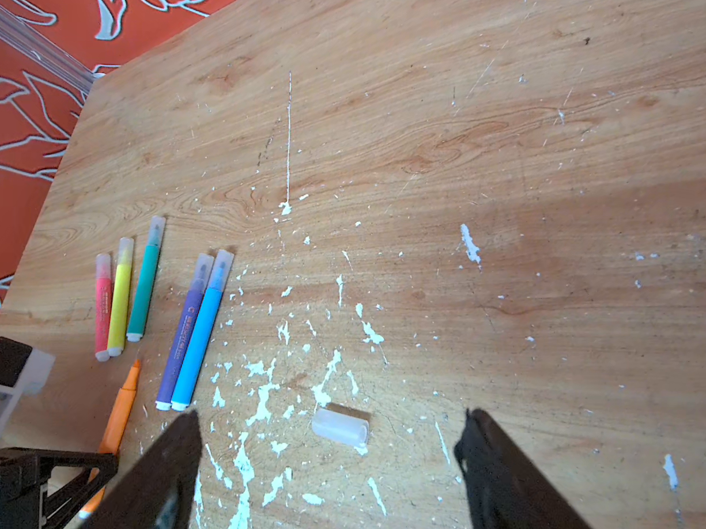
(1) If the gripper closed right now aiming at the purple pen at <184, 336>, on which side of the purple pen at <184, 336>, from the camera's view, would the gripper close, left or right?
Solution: Right
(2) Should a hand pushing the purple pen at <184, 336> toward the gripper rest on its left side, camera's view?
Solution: Yes
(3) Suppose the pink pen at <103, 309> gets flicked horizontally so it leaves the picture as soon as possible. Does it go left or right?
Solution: Left
